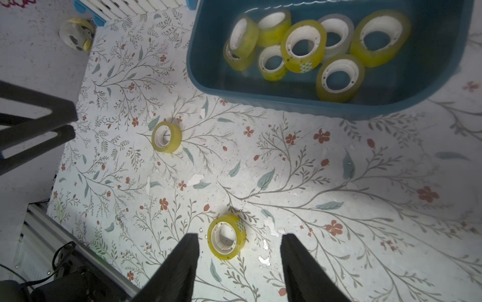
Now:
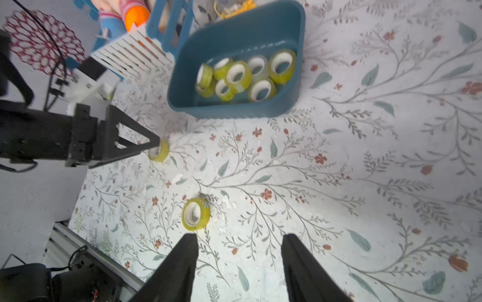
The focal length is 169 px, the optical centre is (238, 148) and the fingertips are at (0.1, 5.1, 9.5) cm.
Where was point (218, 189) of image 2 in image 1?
[257, 207]
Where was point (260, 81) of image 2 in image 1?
[339, 60]
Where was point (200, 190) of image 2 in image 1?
[230, 202]
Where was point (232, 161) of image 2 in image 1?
[280, 172]
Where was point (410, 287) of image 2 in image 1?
out of view
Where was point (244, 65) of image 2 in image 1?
[319, 30]
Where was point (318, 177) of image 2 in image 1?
[421, 220]
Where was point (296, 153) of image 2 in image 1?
[386, 178]
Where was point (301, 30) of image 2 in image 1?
out of view
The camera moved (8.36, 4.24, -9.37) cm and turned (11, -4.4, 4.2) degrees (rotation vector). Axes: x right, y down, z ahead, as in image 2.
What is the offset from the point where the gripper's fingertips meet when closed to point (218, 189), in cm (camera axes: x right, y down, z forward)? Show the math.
Match in image 1: (257, 207)
Lens distortion: small
Corrected for the turn = (257, 207) rotated by (-11, 4.4, -4.2) degrees = (279, 245)
Parallax in x = 279 - 218 = 61 px
Pixels from centre = 279 - 238 = 41 px
Depth = (focal length * move right - pixels from centre * move ahead) / parallax = (169 * 8.36 - 41 * (-9.37)) / 61 = (1412.84 - (-384.17)) / 61 = 1797.01 / 61 = 29.5 cm
Right of the camera ~ -3.6 cm
Down from the camera ~ 6.7 cm
From the fingertips = (right, down, depth) - fingertips = (-3.6, 6.7, 29.5) - (0.1, 5.1, 9.5) = (-3.7, 1.6, 20.0) cm
Between the fingers? no
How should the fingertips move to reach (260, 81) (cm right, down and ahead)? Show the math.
Match in image 1: (339, 60)
Lens distortion: small
Corrected for the turn = (339, 60) rotated by (-11, 4.4, -4.2) degrees = (343, 88)
Parallax in x = 343 - 260 = 83 px
Pixels from centre = 343 - 238 = 105 px
Depth = (focal length * move right - pixels from centre * move ahead) / parallax = (169 * 8.36 - 105 * (-9.37)) / 83 = (1412.84 - (-983.85)) / 83 = 2396.69 / 83 = 28.9 cm
Right of the camera ~ 3.7 cm
Down from the camera ~ -10.5 cm
From the fingertips = (right, down, depth) - fingertips = (3.7, -10.5, 28.9) - (0.1, 5.1, 9.5) = (3.6, -15.6, 19.4) cm
Between the fingers? no
